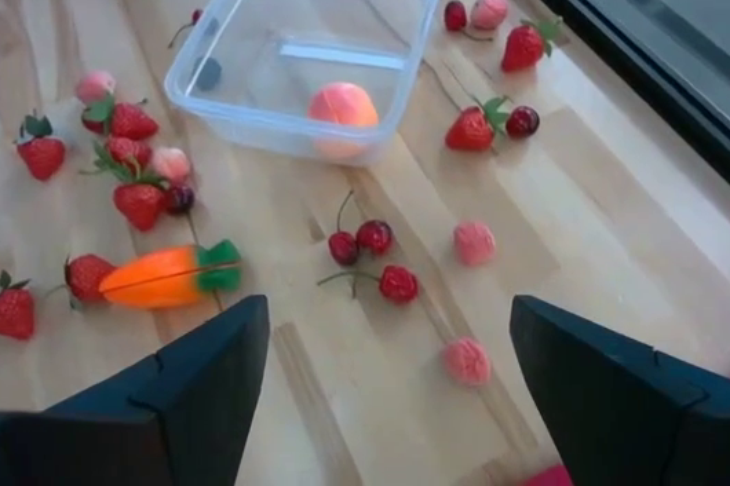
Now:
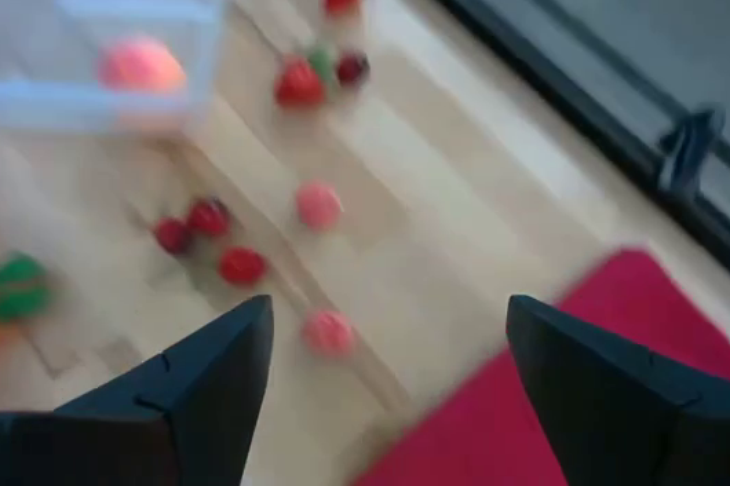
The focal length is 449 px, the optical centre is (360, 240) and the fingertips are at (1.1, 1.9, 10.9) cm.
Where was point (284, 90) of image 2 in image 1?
[456, 137]
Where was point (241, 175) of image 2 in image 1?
[408, 206]
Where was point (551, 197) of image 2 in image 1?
[720, 276]
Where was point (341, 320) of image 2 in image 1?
[480, 351]
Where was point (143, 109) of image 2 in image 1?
[336, 141]
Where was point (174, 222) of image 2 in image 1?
[346, 237]
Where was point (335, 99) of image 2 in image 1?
[502, 151]
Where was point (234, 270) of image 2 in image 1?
[391, 287]
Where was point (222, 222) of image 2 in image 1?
[386, 243]
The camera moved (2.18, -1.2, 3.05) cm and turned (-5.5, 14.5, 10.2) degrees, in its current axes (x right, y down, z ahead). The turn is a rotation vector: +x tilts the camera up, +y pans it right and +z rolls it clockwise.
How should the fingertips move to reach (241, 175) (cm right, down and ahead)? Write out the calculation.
In image 1: (408, 206)
Lens distortion: small
Without the rotation = (408, 206) rotated by (5.5, -14.5, -10.2) degrees = (283, 164)
Parallax in x = 283 - 241 = 42 px
Pixels from centre = 283 - 360 = -77 px
Depth = (focal length * move right - pixels from centre * move ahead) / parallax = (449 * 2.18 - (-77) * 3.05) / 42 = (978.82 - (-234.85)) / 42 = 1213.67 / 42 = 28.9 cm
Right of the camera = (x - centre x) * depth / focal length = (241 - 360) * 28.9 / 449 = -7.7 cm
Down from the camera = (y - centre y) * depth / focal length = (175 - 240) * 28.9 / 449 = -4.2 cm
Offset = (right, down, depth) - fingertips = (-7.7, -4.2, 28.9) - (1.1, 1.9, 10.9) = (-8.8, -6.1, 18.0) cm
Between the fingers? no
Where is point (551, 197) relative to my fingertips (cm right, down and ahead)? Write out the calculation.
In image 1: (720, 276)
Lens distortion: small
Without the rotation = (720, 276) rotated by (5.5, -14.5, -10.2) degrees = (560, 185)
Parallax in y = 185 - 197 = -12 px
Pixels from centre = 185 - 240 = -55 px
Depth = (focal length * move down - pixels from centre * move ahead) / parallax = (449 * (-1.2) - (-55) * 3.05) / (-12) = (-538.8 - (-167.75)) / (-12) = -371.05 / (-12) = 30.9 cm
Right of the camera = (x - centre x) * depth / focal length = (551 - 360) * 30.9 / 449 = 13.1 cm
Down from the camera = (y - centre y) * depth / focal length = (197 - 240) * 30.9 / 449 = -3.0 cm
Offset = (right, down, depth) - fingertips = (13.1, -3.0, 30.9) - (1.1, 1.9, 10.9) = (12.0, -4.9, 20.0) cm
Between the fingers? no
